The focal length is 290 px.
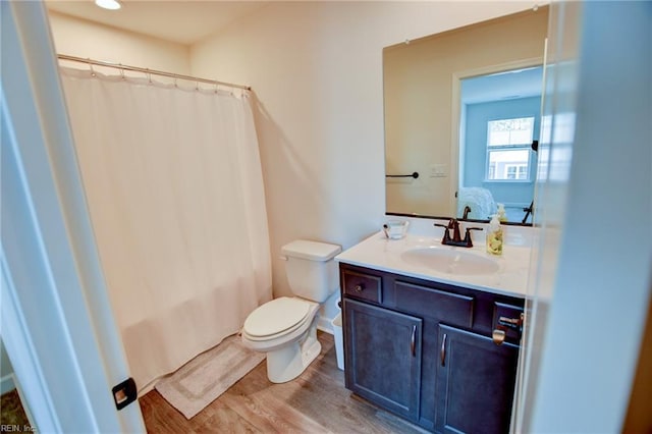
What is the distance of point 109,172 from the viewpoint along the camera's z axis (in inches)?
65.9

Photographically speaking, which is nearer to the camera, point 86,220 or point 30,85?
point 30,85

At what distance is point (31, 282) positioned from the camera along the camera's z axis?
45 cm

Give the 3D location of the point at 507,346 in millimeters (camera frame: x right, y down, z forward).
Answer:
(688, 491, 1106)

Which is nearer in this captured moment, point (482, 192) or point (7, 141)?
point (7, 141)

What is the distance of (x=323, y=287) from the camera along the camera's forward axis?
2.08 meters

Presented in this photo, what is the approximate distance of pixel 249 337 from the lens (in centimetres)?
171

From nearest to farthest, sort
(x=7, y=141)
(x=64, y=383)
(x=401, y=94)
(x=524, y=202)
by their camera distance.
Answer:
(x=7, y=141) < (x=64, y=383) < (x=524, y=202) < (x=401, y=94)

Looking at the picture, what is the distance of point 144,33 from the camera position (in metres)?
2.35

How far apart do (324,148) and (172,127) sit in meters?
1.01

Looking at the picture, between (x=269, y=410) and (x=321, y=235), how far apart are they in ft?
3.76

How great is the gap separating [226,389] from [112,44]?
2.64m

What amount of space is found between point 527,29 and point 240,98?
1826 mm

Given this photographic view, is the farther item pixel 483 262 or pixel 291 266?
pixel 291 266

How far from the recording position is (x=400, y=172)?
1810mm

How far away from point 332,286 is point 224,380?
93 centimetres

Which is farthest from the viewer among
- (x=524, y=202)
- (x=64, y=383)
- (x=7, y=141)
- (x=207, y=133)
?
(x=207, y=133)

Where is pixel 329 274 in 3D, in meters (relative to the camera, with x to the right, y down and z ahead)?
(0.03, 0.41, 2.09)

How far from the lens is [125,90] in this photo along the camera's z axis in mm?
1711

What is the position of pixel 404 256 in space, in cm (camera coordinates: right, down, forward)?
(41, 20, 152)

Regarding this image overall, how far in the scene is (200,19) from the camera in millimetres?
2201

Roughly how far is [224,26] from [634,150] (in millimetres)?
2775

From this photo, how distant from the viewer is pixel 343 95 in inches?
74.7
